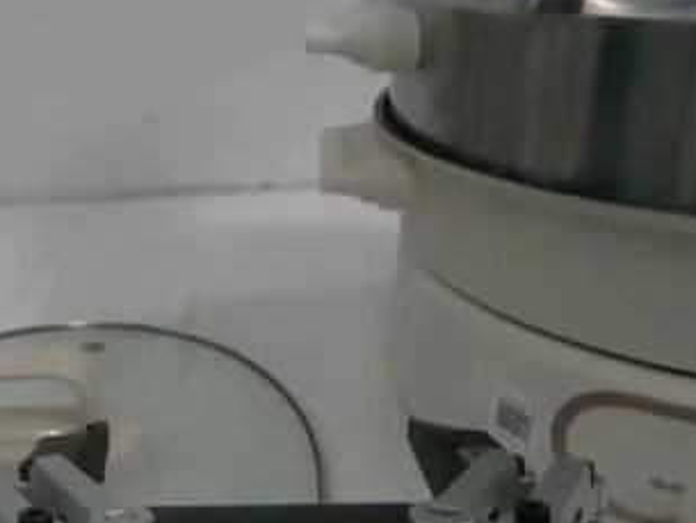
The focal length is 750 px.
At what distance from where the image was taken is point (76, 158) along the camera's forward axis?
658 millimetres

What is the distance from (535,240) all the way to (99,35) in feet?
1.574

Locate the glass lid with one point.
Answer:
[10, 414]

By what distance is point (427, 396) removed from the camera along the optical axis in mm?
353

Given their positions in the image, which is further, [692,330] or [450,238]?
[450,238]

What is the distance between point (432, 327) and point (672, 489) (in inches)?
4.21

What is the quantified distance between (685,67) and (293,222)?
16.71 inches

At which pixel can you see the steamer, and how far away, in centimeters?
(672,83), 22.6 centimeters

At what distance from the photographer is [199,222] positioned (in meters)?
0.623

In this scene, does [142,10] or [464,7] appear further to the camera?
[142,10]

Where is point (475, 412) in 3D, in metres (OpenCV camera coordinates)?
(0.051, 0.062, 0.321)

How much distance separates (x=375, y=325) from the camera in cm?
47.3

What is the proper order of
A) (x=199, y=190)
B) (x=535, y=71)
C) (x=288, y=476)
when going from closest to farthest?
(x=535, y=71) → (x=288, y=476) → (x=199, y=190)

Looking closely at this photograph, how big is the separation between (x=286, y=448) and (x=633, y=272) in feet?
0.586

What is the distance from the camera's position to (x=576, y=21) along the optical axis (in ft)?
0.770

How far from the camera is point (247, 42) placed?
0.637 m

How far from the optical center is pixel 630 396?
0.891 ft

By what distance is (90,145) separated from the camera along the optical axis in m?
0.655

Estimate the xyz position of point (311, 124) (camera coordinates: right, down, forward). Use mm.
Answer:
(-35, -122, 675)
